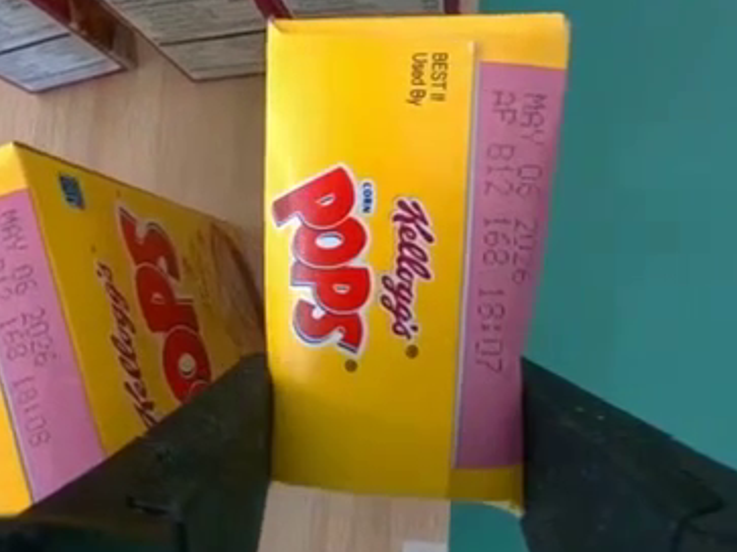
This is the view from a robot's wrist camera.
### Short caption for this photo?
A gripper holds a small yellow Kellogg's Corn Pops box, with another one beside it.

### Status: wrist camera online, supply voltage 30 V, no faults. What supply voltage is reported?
The reported supply voltage is 30 V.

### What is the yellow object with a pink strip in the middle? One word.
Box

### Pixel 392,415 is how far from the camera (inches)? Don't use digits.
Four inches.

### Depth to pixel 126,41, please. (in inches) Don't use digits.
Nine inches.

### Need depth of the point at 175,141 from the camera. (in inches) Don't use digits.
Nine inches.

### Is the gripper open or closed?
Closed around an object

